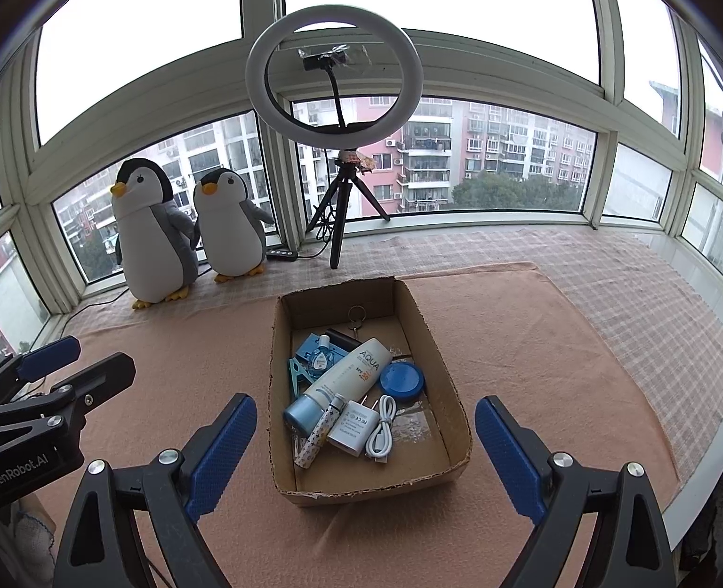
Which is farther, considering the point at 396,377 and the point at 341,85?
the point at 341,85

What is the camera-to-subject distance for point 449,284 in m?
0.47

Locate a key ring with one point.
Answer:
[356,315]

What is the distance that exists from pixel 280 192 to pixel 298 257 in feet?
0.45

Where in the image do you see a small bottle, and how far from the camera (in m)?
(319, 357), 0.328 m

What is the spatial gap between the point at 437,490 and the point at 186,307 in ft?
1.65

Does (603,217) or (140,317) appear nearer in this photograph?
(140,317)

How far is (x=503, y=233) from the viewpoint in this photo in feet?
2.07

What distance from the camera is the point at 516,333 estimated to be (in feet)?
1.23

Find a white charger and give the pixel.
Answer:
(352, 426)

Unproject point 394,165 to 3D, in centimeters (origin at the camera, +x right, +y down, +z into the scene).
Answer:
(7.1, -28.1, 59.2)

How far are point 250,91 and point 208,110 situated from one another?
0.14m

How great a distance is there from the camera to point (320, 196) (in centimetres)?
60.1

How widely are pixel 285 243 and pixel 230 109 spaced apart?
1.018 feet

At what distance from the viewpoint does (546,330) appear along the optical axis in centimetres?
37.4

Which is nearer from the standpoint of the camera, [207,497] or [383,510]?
[207,497]

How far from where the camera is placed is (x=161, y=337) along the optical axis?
41.5 centimetres

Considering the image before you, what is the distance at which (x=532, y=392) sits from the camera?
0.30 metres

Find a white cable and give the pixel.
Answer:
(381, 429)

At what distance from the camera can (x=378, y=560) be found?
0.564 ft

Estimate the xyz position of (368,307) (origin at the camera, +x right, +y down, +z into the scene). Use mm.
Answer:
(10, 19, 403)

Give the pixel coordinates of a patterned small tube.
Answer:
(317, 437)

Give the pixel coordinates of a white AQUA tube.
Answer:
[346,380]
